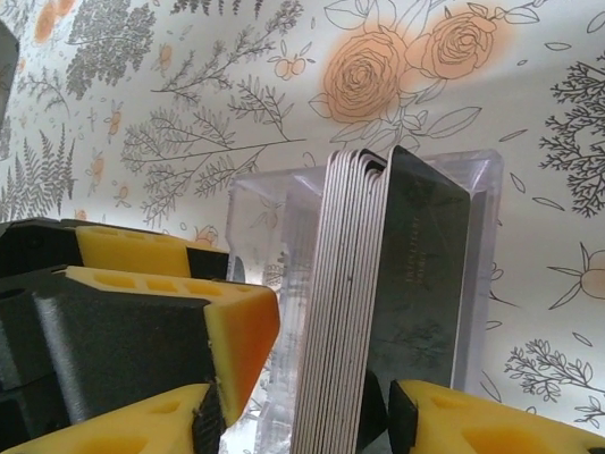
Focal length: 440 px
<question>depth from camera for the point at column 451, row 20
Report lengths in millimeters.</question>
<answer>Roughly 173 millimeters.</answer>
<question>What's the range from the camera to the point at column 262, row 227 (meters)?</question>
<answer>It's roughly 0.216 meters from the lens.</answer>
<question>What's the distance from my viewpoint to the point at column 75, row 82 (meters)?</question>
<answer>Around 0.358 meters.</answer>
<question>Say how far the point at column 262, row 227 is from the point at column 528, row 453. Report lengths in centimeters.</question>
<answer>It's about 16.2 centimeters.</answer>
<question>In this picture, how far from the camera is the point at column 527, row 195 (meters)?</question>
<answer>Estimated at 0.148 meters.</answer>
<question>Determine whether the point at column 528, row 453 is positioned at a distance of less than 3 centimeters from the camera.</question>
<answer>No</answer>
